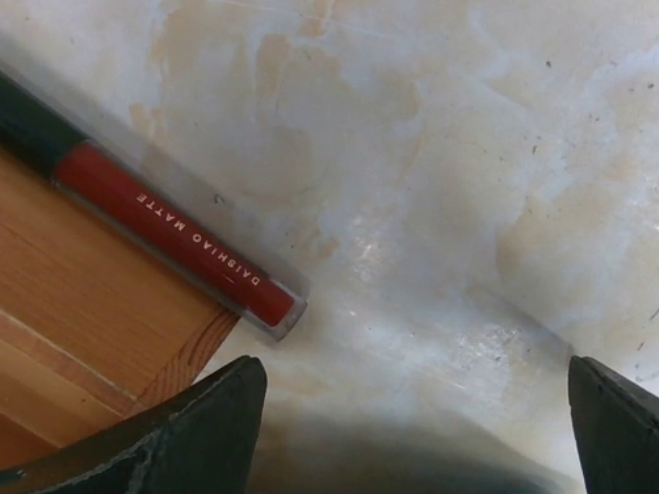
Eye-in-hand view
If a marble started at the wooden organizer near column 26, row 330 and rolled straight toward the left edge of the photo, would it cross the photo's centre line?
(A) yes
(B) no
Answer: B
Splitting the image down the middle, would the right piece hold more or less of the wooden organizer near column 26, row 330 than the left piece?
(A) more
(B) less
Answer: B
